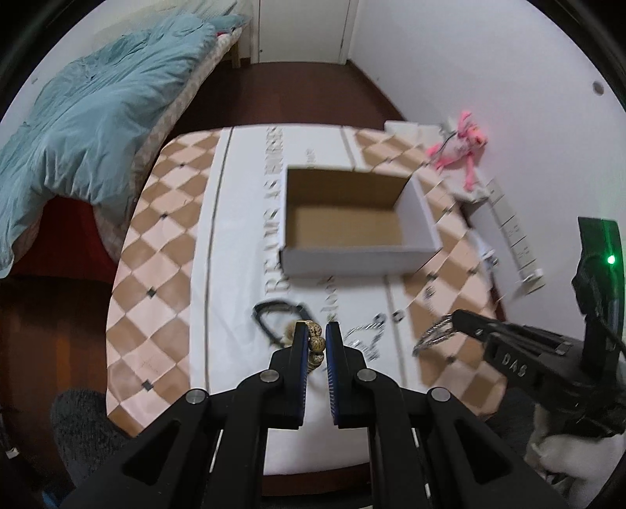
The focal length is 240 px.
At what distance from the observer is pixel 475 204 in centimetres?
81.8

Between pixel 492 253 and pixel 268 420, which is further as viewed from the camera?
pixel 492 253

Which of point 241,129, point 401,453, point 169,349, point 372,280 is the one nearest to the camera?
point 401,453

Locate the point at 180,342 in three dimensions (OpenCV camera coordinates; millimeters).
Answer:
(-158, 89, 240)

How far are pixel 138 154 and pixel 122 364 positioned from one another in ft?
1.39

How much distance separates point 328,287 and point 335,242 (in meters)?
0.07

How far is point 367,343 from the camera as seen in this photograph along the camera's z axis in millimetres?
267

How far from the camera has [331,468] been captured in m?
0.20

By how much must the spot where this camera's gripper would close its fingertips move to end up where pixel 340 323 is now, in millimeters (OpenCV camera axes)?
(31, 32, 143)

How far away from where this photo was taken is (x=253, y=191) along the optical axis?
13.53 inches

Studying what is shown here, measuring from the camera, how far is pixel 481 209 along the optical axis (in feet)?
2.58

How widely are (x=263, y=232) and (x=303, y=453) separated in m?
0.28

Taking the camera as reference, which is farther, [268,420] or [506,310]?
[506,310]

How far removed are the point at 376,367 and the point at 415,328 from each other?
73 mm

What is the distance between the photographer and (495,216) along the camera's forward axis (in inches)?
28.26

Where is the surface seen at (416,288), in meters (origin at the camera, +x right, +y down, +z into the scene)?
(0.137, 0.030, 0.304)

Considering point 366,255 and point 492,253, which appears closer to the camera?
point 366,255

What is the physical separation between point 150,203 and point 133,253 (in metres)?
0.09

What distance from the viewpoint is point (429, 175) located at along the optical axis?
412mm

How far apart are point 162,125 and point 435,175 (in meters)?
0.66

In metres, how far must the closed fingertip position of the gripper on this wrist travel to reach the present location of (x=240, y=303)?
0.17

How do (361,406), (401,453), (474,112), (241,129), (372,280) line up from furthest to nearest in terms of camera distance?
1. (474,112)
2. (241,129)
3. (372,280)
4. (361,406)
5. (401,453)

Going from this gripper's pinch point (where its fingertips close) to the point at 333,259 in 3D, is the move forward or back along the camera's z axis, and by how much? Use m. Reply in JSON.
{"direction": "forward", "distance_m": 0.123}

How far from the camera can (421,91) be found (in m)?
0.95

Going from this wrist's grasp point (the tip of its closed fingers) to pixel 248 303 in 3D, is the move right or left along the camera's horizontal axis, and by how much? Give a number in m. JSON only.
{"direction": "left", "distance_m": 0.078}

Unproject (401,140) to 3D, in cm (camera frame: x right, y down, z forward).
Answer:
(19.1, -27.9, 45.4)

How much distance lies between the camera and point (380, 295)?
29.5 cm
